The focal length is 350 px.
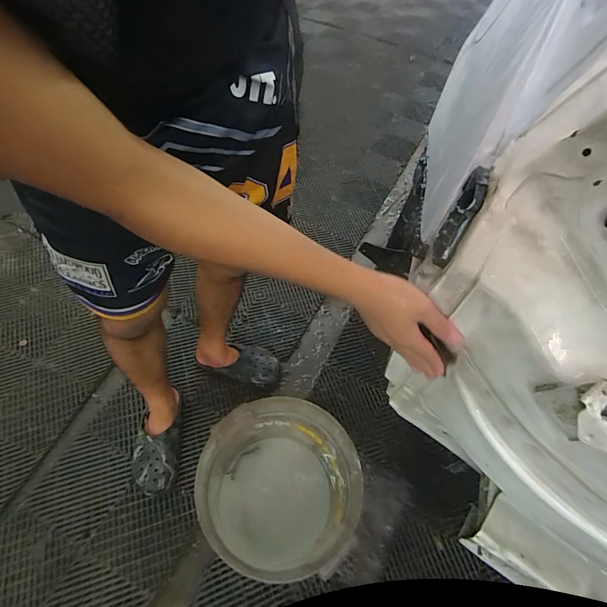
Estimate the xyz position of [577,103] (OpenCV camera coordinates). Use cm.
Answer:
(21.6, -15.8, 27.5)

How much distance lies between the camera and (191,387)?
1014 mm

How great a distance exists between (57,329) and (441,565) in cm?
123.0

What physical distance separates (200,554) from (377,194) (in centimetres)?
141.0

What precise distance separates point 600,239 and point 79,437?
111.4 centimetres

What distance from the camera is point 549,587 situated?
1.500 feet

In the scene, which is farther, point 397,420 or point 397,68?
point 397,68

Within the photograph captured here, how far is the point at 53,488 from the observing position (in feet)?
2.747

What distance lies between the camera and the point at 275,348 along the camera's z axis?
3.601 feet

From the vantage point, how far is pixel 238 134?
0.415 m

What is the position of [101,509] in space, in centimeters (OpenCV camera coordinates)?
(-47.8, 48.8, 82.6)

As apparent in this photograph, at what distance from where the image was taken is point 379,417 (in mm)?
994

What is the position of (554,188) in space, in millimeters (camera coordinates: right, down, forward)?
(211, -97, 293)

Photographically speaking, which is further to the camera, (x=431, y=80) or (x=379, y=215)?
(x=431, y=80)

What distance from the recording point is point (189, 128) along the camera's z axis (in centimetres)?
37.6

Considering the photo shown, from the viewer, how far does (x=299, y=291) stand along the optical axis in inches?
48.58

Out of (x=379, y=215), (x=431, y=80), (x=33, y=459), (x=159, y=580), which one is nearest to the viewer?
(x=159, y=580)

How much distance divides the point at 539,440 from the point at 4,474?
1.116 metres

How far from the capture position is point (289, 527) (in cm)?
80.6

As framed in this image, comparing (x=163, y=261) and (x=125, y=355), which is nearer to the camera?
(x=163, y=261)

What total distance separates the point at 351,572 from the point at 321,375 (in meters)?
0.479

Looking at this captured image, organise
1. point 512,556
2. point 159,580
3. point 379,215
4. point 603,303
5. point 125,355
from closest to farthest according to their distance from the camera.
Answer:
point 603,303
point 512,556
point 125,355
point 159,580
point 379,215

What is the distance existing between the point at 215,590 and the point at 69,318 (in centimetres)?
85.9
